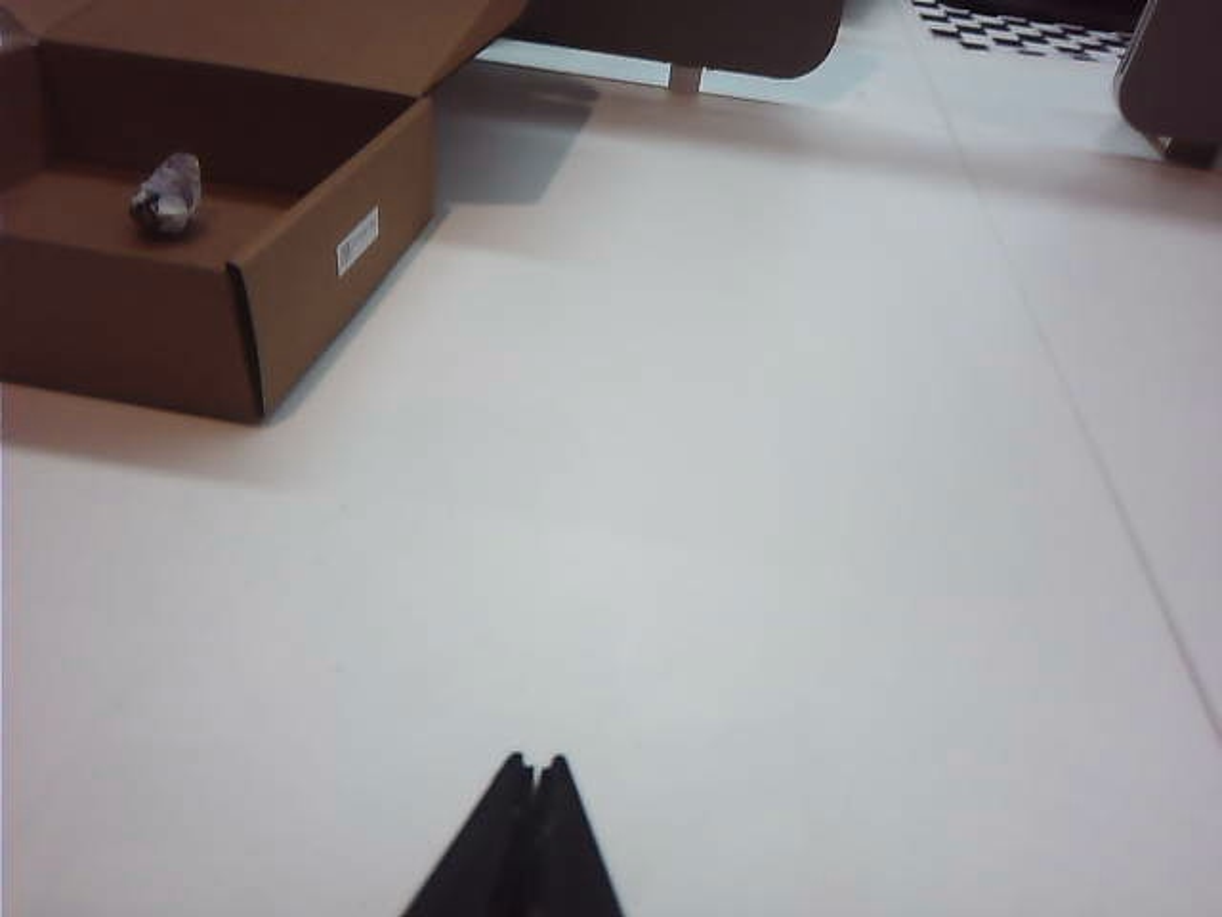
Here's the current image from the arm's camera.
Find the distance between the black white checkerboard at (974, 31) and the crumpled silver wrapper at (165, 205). 82.8 cm
